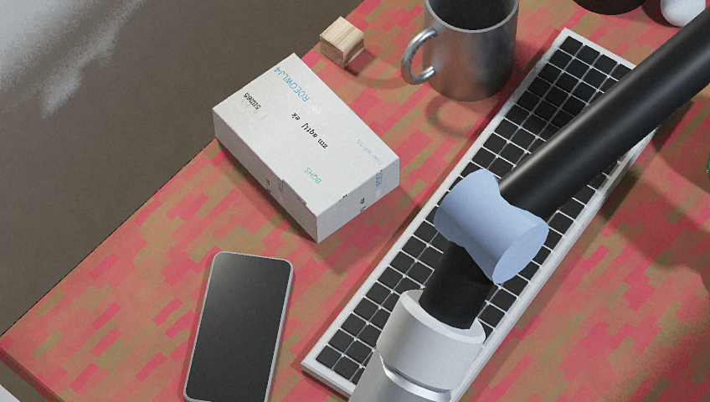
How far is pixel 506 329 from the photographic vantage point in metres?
1.836

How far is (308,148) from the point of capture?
1893 mm

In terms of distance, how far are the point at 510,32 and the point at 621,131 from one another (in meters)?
0.519

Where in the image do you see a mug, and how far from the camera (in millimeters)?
[465, 51], 1907 millimeters

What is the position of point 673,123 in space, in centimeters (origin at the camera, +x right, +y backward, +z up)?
(29.7, -196.2, 7.2)

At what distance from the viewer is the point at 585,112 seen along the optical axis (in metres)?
1.415

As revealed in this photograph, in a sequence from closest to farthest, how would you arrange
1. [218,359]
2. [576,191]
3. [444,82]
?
[576,191] < [218,359] < [444,82]

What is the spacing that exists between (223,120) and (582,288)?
35.7 cm

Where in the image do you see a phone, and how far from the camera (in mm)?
(239, 329), 1844 mm

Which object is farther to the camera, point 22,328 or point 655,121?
point 22,328

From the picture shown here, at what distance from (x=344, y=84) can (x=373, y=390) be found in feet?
1.972

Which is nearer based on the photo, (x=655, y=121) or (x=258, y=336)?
(x=655, y=121)

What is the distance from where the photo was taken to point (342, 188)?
1871mm

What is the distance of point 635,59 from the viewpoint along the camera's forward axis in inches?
78.74

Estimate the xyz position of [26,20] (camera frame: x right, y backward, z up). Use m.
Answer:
(-0.347, -2.220, 0.190)

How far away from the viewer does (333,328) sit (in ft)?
6.027

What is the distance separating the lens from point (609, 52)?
1.987m

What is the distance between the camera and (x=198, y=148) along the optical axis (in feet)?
8.955

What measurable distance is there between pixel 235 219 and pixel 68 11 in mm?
472
